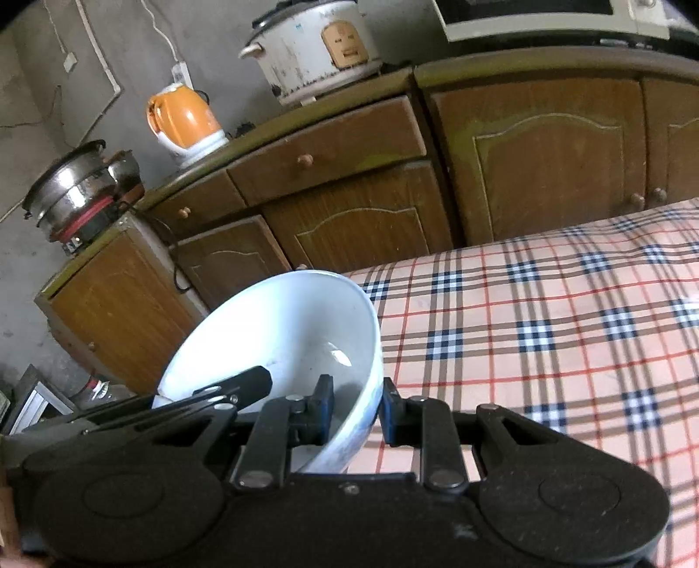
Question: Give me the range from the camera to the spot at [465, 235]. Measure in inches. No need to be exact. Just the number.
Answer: 23

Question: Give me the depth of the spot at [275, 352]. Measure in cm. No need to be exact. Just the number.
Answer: 18

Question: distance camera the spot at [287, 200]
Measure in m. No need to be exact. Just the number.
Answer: 0.62

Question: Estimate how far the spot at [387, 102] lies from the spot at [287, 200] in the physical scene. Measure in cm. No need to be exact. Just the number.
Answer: 29

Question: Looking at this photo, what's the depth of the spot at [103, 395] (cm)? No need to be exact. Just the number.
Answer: 84

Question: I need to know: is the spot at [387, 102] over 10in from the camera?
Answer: Yes

